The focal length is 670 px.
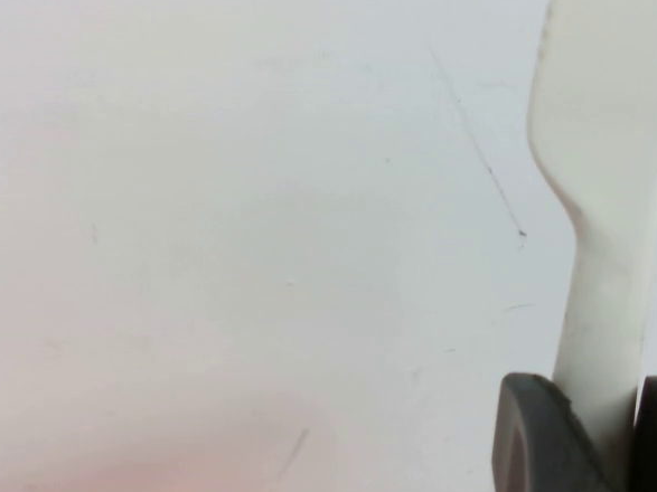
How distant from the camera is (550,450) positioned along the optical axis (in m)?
0.086

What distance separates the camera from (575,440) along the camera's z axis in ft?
0.288

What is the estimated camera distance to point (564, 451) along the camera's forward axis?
8.5 centimetres

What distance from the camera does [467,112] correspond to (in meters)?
0.299

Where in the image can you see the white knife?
(604, 145)

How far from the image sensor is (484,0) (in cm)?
28.9

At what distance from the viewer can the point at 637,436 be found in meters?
0.109

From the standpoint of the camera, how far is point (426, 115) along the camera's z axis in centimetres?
29.3

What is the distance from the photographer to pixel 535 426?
92mm
